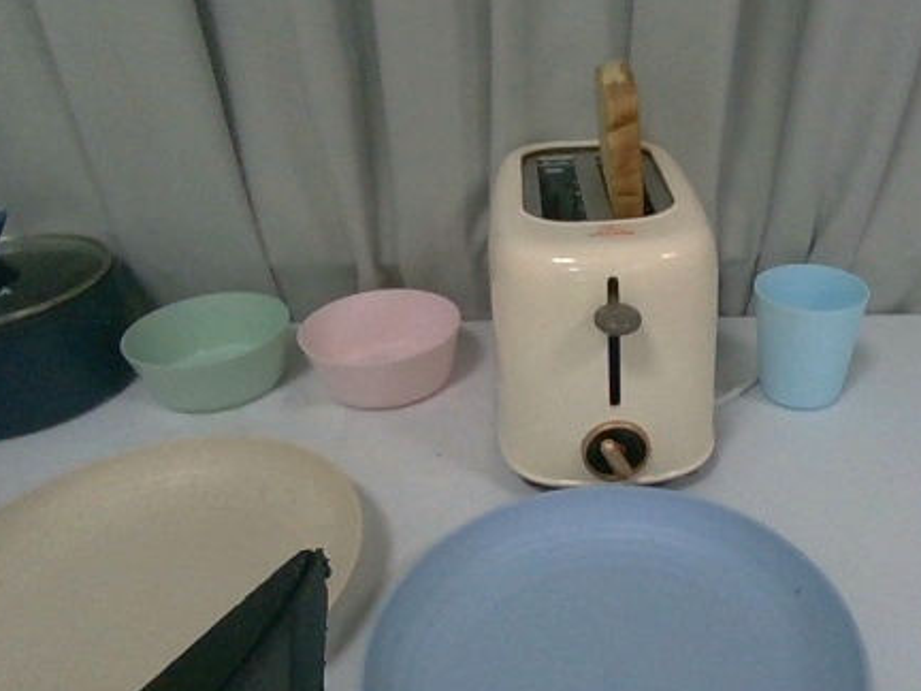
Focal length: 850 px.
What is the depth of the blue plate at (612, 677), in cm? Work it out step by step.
Physical span: about 22.4 cm
Edge pixels: (363, 677), (866, 677)
Apparent span = 866 - 363 = 503 px
Depth = focal length * physical span / apparent span = 850 * 22.4 / 503 = 37.9 cm
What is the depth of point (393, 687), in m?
0.384
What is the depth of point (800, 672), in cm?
39.3
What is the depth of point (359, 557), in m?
0.481
